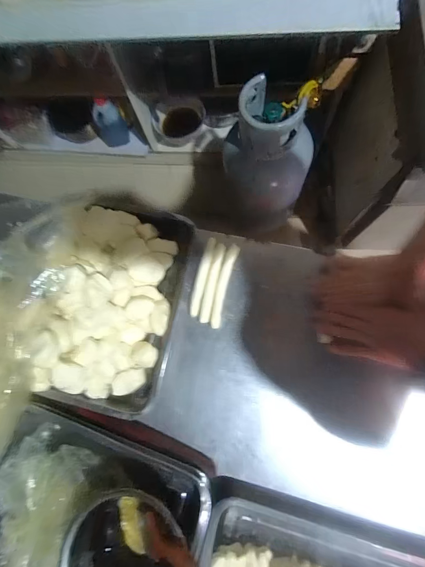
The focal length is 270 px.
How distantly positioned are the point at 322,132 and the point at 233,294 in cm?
103.9

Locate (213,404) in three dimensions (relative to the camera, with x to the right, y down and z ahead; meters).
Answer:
(0.003, 0.223, 0.505)

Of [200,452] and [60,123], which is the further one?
[60,123]

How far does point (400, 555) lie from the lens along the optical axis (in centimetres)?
40.6

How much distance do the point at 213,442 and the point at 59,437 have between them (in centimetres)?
27.8

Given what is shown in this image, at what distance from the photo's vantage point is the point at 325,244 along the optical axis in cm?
133.5

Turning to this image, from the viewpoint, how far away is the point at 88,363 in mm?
474

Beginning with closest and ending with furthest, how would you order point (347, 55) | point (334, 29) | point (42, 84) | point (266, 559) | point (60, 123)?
point (266, 559)
point (334, 29)
point (347, 55)
point (42, 84)
point (60, 123)

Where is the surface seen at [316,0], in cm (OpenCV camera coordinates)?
(26.4, -71.5, 69.1)

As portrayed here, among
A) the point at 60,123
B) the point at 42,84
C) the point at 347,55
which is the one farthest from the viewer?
the point at 60,123

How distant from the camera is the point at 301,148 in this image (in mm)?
874

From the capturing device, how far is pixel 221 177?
1.419 m

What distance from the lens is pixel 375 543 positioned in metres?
0.425

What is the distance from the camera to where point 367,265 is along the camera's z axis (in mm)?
495

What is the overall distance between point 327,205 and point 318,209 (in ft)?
0.134

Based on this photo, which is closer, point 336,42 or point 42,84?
point 336,42

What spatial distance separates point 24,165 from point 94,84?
72.0cm

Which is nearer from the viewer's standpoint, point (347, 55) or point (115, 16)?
point (115, 16)

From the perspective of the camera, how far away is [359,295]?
487mm

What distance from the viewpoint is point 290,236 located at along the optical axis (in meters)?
1.368

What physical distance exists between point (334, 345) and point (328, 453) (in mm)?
209

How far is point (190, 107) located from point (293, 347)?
1.190 m

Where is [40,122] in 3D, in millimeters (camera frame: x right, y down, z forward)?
(-813, -761, 1296)
